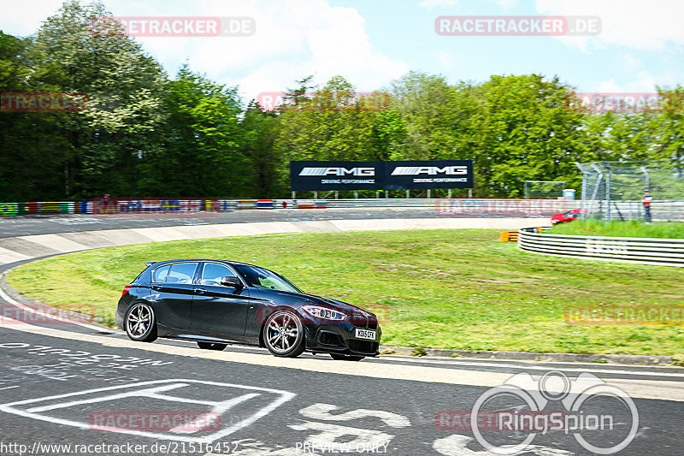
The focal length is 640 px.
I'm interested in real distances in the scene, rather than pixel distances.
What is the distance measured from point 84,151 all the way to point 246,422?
5947cm

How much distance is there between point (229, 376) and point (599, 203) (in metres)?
22.7

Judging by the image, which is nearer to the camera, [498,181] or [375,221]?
[375,221]

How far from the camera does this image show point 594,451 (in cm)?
542

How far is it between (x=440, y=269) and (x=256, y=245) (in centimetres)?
1144

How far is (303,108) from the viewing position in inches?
3059

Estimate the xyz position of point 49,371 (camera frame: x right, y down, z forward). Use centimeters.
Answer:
(-380, 187, 827)

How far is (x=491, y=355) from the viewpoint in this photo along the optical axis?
10094 mm

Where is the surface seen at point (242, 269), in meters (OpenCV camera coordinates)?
(-1.63, 0.67, 10.42)

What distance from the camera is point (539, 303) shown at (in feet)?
51.8

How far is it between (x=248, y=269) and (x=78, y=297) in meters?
8.12

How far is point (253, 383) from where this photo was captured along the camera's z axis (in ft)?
25.4

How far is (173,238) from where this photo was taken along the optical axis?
118 feet

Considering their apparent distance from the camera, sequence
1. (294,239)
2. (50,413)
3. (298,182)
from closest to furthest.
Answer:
(50,413) → (294,239) → (298,182)

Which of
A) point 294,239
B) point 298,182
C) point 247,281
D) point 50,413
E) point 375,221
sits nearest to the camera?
point 50,413

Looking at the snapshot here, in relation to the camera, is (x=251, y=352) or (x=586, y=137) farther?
(x=586, y=137)

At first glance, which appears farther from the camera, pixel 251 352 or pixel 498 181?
pixel 498 181

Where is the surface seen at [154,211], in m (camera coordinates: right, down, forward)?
(-15.35, -1.33, 52.09)

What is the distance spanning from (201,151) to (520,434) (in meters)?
66.3

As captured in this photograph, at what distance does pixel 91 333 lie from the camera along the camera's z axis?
12.1 m

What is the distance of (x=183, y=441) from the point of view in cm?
560

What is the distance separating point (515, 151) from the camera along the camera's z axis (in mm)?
72250

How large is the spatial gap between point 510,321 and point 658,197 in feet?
48.5
